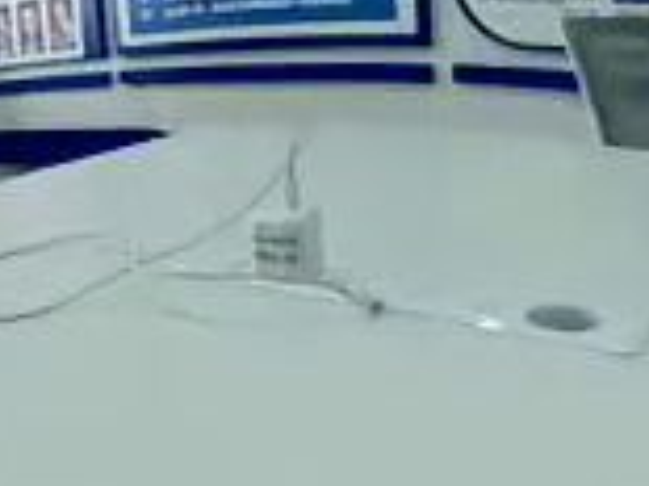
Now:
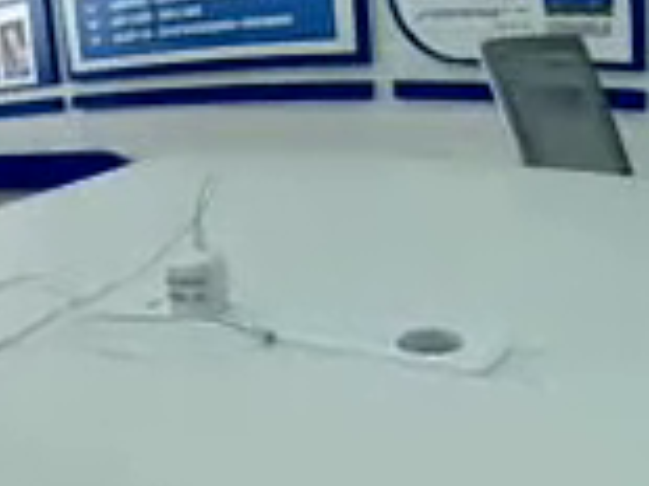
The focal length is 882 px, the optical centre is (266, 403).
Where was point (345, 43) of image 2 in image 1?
[405, 25]
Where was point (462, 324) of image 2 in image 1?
[594, 301]
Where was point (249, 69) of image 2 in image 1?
[304, 47]
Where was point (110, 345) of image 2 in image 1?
[185, 310]
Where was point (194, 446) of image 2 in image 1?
[301, 429]
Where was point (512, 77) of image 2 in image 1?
[593, 58]
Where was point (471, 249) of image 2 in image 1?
[579, 225]
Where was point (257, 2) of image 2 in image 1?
out of view
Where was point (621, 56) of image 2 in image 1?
out of view
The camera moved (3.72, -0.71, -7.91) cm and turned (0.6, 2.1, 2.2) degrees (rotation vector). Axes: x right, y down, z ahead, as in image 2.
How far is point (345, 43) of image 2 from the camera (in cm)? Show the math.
Same point in image 1: (405, 25)
Lens distortion: too large to triangulate
Depth by eye ~ 232.0 cm
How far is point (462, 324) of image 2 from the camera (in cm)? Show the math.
Same point in image 1: (594, 301)
Lens distortion: too large to triangulate
Depth by eye ~ 55.4 cm
